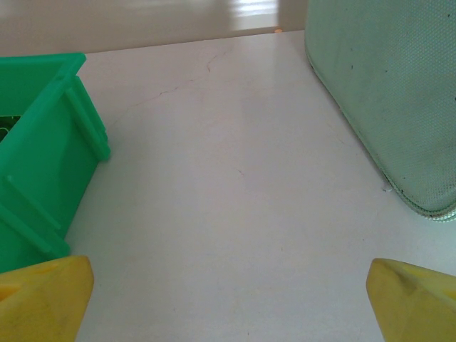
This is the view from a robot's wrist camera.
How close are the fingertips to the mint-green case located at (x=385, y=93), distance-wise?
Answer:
0.169 metres
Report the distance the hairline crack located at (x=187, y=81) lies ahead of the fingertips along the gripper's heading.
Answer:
0.257 metres
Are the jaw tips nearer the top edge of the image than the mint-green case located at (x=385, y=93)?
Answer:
No
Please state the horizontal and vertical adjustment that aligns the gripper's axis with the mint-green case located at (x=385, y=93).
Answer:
Right 0.106 metres, then up 0.034 metres
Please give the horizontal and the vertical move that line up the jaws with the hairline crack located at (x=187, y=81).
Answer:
Left 0.048 metres, then up 0.021 metres
